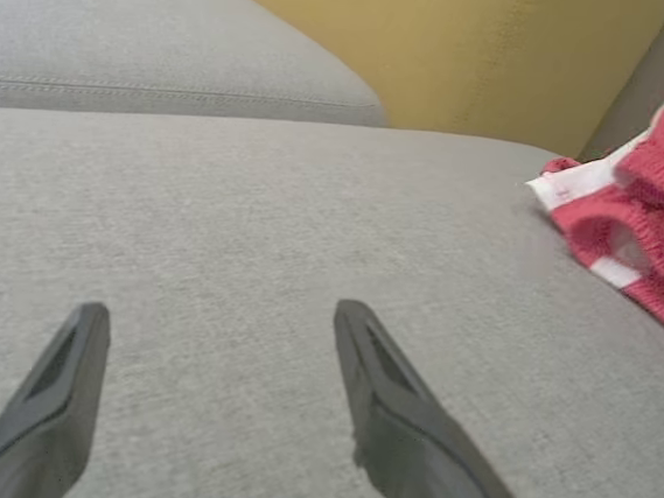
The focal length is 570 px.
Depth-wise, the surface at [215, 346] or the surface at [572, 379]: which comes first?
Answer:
The surface at [215, 346].
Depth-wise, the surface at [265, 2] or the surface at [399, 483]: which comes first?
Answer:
The surface at [399, 483].
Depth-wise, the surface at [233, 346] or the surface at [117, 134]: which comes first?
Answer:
The surface at [233, 346].
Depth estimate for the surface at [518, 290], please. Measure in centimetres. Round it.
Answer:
Approx. 27 centimeters.
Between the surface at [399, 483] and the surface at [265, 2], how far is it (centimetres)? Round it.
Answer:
Approx. 98 centimeters.
